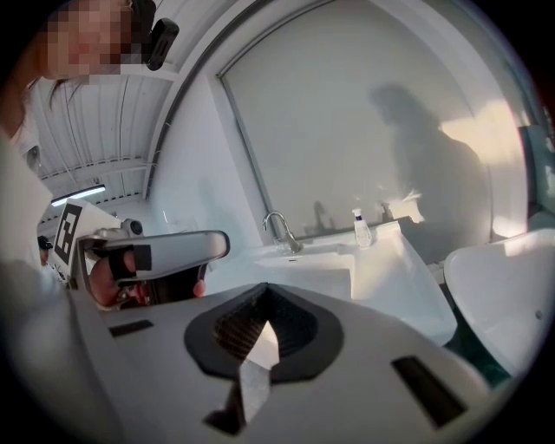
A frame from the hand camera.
(1) Is the point at (x=266, y=107) nearer the camera than the point at (x=384, y=157), or is it the reverse?
Solution: The point at (x=384, y=157).
(2) How far does the camera sit from the point at (x=288, y=161)?
Solution: 78.2 centimetres.
(3) the depth at the point at (x=186, y=231)?
Solution: 135.0 centimetres.
(4) From where this photo was taken, how far away is the point at (x=275, y=224)?
Solution: 95.6 centimetres.
